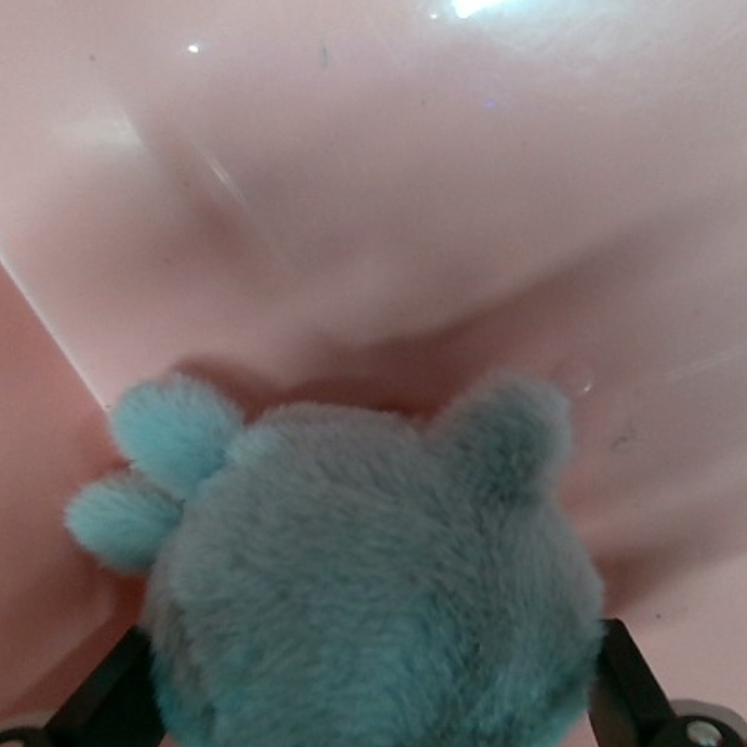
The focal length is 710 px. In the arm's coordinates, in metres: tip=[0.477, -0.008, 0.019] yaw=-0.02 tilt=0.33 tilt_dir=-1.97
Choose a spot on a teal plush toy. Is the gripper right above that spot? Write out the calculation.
Teal plush toy: at (368, 602)
Going straight down, the gripper lands at: (393, 572)
Error right in the image ≈ 0.005 m (measured parallel to the ground, though from here the point appears left of the landing spot)
Error up in the image ≈ 0.038 m (measured parallel to the ground, though from here the point appears below the landing spot)
Image right, in the arm's axes = (cos(yaw), sin(yaw)) = (cos(-0.02), sin(-0.02)) = (1.000, -0.020)
Image up, in the arm's axes = (-sin(yaw), cos(yaw)) = (0.020, 1.000)
Move = error right * image right + error up * image up = 0.005 * (1.000, -0.020) + 0.038 * (0.020, 1.000) = (0.006, 0.038) m
Target = tip + move = (0.477, -0.008) + (0.006, 0.038) = (0.483, 0.030) m
Distance to move = sqrt(0.006^2 + 0.038^2) = 0.038 m
Lined up (within 0.02 m)? 0.038 >= 0.02, so no
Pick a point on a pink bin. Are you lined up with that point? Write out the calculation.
Pink bin: at (715, 177)
Going straight down, the gripper lands at: (393, 572)
Error right in the image ≈ 0.065 m
Error up in the image ≈ 0.100 m
Image right, in the arm's axes = (cos(yaw), sin(yaw)) = (cos(-0.02), sin(-0.02)) = (1.000, -0.020)
Image up, in the arm's axes = (-sin(yaw), cos(yaw)) = (0.020, 1.000)
Move = error right * image right + error up * image up = 0.065 * (1.000, -0.020) + 0.100 * (0.020, 1.000) = (0.067, 0.099) m
Target = tip + move = (0.477, -0.008) + (0.067, 0.099) = (0.544, 0.091) m
Distance to move = sqrt(0.067^2 + 0.099^2) = 0.120 m
Lined up (within 0.02 m)? 0.120 >= 0.02, so no
